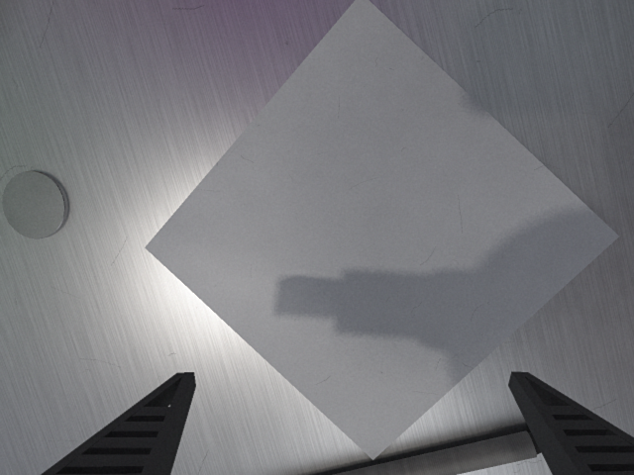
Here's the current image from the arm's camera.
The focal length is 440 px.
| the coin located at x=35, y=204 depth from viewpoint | 156 mm |
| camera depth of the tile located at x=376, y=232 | 144 mm |
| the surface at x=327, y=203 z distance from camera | 145 mm |
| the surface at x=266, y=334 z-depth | 153 mm |
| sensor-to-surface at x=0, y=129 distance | 156 mm |
